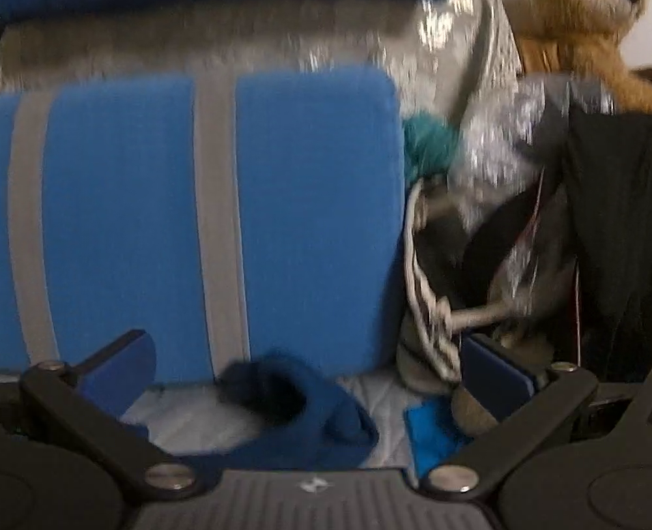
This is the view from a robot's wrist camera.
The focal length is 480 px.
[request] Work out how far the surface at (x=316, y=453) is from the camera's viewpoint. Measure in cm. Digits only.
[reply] 39.7
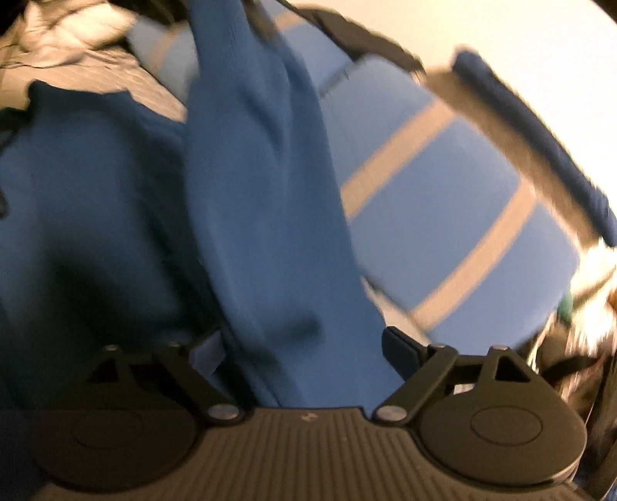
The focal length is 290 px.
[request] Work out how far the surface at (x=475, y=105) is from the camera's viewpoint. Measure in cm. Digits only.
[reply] 44.4
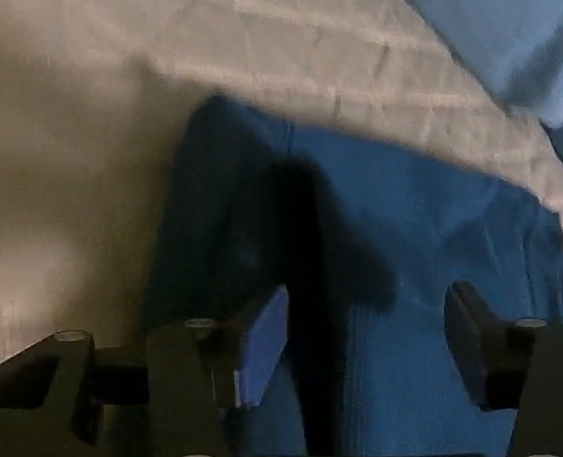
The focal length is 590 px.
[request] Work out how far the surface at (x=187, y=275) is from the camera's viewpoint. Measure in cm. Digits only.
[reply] 17.2
